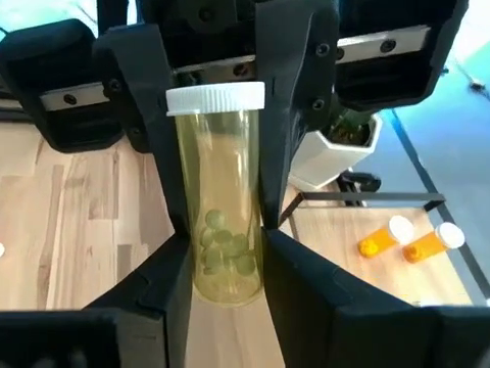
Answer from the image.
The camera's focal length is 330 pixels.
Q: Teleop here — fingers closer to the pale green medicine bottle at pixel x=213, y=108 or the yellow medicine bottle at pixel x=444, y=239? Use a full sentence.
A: Comparing the pale green medicine bottle at pixel x=213, y=108 with the yellow medicine bottle at pixel x=444, y=239, the fingertips are nearer to the pale green medicine bottle.
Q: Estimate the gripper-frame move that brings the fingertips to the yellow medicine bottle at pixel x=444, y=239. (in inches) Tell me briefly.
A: It's 9.8 inches right, 4.7 inches down and 8.2 inches forward.
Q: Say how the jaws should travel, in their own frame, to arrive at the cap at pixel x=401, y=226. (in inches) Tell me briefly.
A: It's 7.8 inches right, 4.1 inches down and 8.1 inches forward.
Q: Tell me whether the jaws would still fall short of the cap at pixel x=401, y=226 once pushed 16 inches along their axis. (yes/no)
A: No
